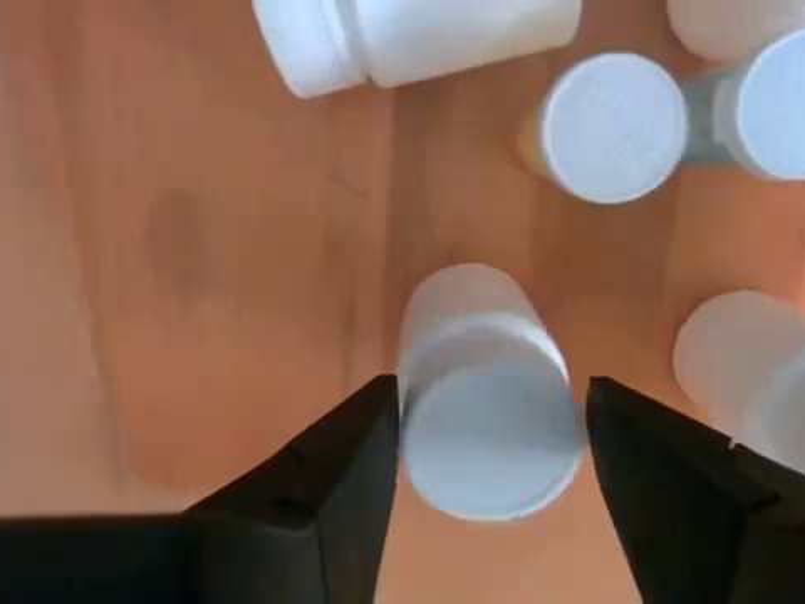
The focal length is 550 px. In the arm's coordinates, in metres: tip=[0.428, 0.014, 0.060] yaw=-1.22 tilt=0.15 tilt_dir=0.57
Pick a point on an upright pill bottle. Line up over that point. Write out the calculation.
Upright pill bottle: at (478, 400)
Going straight down, the gripper lands at: (503, 397)
Gap right in the picture ≈ -0.006 m
Gap up in the picture ≈ 0.005 m
Picture right, in the arm's axes = (cos(yaw), sin(yaw)) = (cos(-1.22), sin(-1.22)) = (0.344, -0.939)
Picture up, in the arm's axes = (-sin(yaw), cos(yaw)) = (0.939, 0.344)
Move = gap right × picture right + gap up × picture up = -0.006 × (0.344, -0.939) + 0.005 × (0.939, 0.344) = (0.003, 0.007) m
Goal = tip + move = (0.428, 0.014) + (0.003, 0.007) = (0.431, 0.021) m
Length of the move = √(0.003² + 0.007²) = 0.008 m
Lined up already (within 0.02 m)? 0.008 < 0.02, so yes
